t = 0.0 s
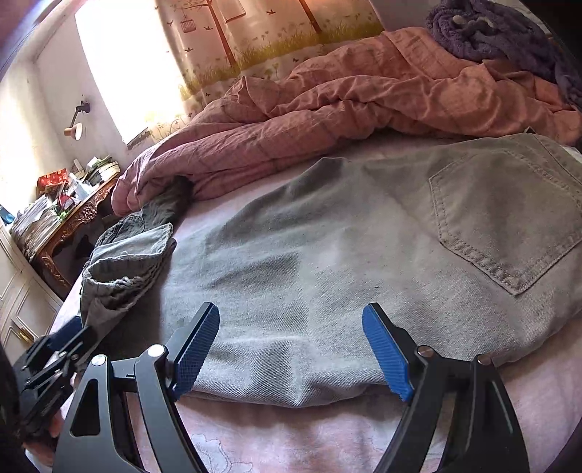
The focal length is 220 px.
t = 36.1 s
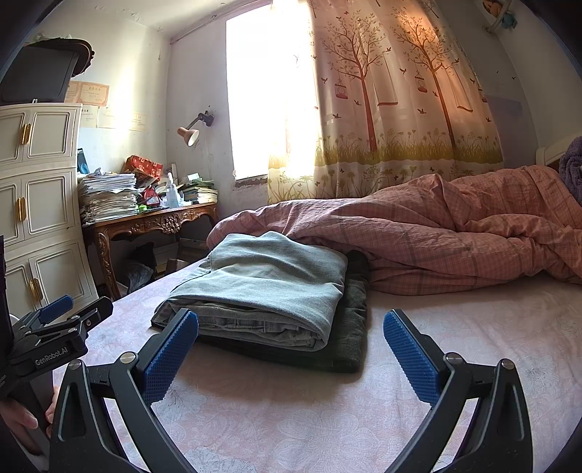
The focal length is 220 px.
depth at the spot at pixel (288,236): 50.1 cm
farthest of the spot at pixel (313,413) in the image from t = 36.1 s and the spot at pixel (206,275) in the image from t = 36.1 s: the spot at pixel (206,275) in the image from t = 36.1 s
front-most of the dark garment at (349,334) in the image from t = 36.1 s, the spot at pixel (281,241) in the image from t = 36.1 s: the dark garment at (349,334) in the image from t = 36.1 s
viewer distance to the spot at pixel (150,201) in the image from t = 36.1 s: 102.8 cm
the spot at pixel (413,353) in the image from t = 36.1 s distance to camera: 7.4 cm
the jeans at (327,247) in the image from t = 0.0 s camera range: 19.1 cm
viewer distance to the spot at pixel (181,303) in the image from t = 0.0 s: 19.9 cm
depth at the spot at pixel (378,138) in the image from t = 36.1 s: 107.3 cm
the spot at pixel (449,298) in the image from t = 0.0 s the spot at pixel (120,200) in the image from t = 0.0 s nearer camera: the spot at pixel (449,298) in the image from t = 0.0 s
